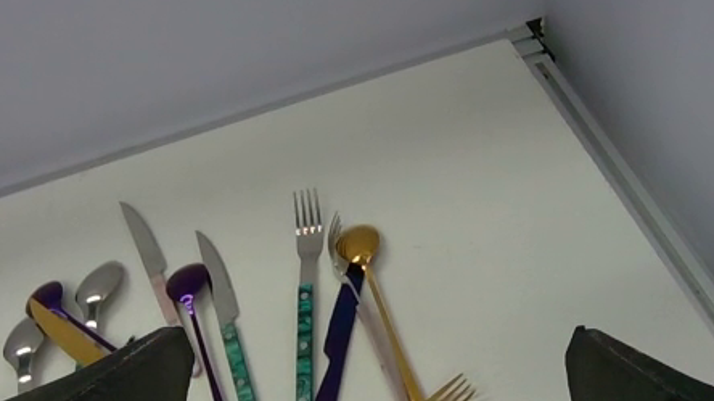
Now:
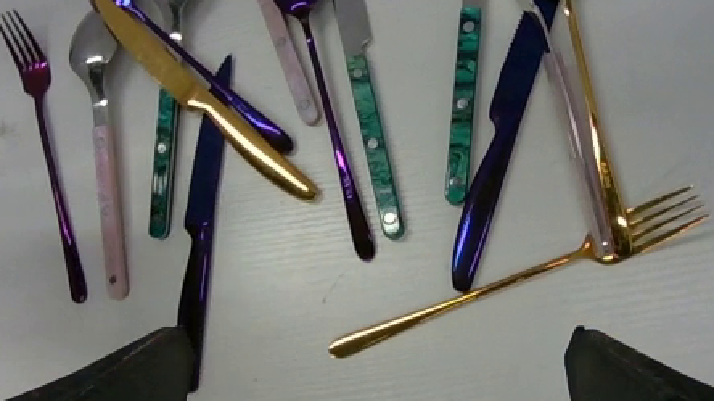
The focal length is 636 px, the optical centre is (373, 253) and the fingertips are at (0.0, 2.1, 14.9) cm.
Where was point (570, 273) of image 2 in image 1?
out of view
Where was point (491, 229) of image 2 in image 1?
out of view
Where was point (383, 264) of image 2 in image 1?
out of view
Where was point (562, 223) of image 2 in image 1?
out of view
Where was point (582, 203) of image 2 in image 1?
out of view
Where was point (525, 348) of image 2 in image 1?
out of view
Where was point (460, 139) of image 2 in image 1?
[304, 369]
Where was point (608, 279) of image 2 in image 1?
out of view
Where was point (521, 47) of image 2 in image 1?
[342, 305]
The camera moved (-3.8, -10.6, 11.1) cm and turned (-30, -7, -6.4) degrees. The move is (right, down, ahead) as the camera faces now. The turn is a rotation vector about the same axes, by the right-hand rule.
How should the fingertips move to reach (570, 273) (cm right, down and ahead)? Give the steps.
Same point in image 1: out of view, so can't triangulate
Depth by eye ≈ 33.9 cm
Right of the camera = (x − centre x) × depth / focal length = (570 − 373) × 33.9 / 636 = 10.5 cm
Down from the camera = (y − centre y) × depth / focal length = (273 − 253) × 33.9 / 636 = 1.1 cm
Offset = (right, down, depth) − fingertips = (10.5, 1.1, 33.9) − (0.0, 2.1, 14.9) = (10.5, -1.0, 19.0) cm
If I closed now, would that point be between the fingertips? no
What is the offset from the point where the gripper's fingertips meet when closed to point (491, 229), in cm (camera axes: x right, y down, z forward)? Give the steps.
Same point in image 1: out of view, so can't triangulate
Depth by eye ≈ 35.3 cm
Right of the camera = (x − centre x) × depth / focal length = (491 − 373) × 35.3 / 636 = 6.5 cm
Down from the camera = (y − centre y) × depth / focal length = (229 − 253) × 35.3 / 636 = -1.3 cm
Offset = (right, down, depth) − fingertips = (6.5, -1.3, 35.3) − (0.0, 2.1, 14.9) = (6.5, -3.4, 20.4) cm
If I closed now, would that point be between the fingertips? no
